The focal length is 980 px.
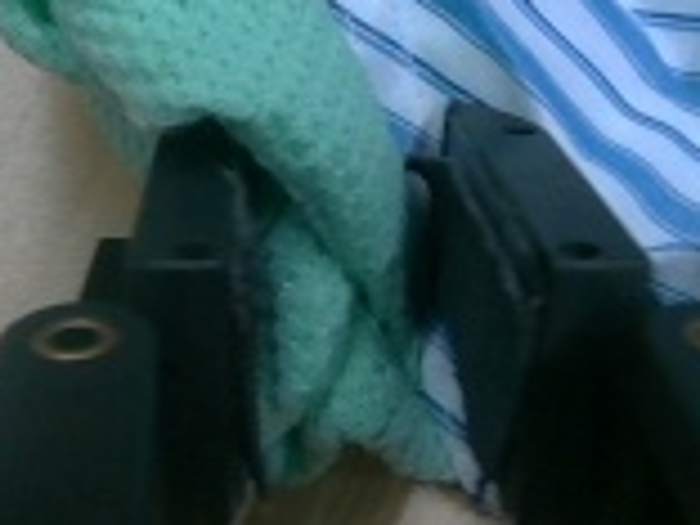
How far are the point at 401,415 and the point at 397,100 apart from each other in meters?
0.032

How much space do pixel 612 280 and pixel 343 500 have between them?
41 mm

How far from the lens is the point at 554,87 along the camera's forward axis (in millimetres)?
109

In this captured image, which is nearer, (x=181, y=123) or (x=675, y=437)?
(x=675, y=437)

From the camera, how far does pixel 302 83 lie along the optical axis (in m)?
0.085

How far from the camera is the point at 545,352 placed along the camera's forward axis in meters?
0.075

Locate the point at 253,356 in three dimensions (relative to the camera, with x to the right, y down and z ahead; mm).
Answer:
(-8, 8, 83)

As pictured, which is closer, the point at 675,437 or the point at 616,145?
the point at 675,437

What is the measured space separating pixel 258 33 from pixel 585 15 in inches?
1.89

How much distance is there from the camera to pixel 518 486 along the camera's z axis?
3.16 inches

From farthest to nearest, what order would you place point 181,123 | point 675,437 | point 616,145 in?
point 616,145
point 181,123
point 675,437

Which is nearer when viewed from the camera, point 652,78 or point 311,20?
point 311,20

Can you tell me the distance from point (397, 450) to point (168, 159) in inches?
1.42

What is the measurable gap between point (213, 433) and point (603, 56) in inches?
2.65

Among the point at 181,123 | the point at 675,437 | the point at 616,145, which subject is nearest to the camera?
the point at 675,437

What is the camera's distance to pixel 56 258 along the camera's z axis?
4.26 inches

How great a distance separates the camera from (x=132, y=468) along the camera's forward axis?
0.199 ft

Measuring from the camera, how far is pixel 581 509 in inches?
3.17

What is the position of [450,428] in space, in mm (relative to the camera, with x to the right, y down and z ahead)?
(10, 16, 97)

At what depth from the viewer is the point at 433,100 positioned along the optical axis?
10.4 centimetres

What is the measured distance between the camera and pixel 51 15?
0.091 m

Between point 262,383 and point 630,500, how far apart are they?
0.031m

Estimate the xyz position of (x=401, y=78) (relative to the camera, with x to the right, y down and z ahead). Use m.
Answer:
(0.005, -0.019, 0.102)
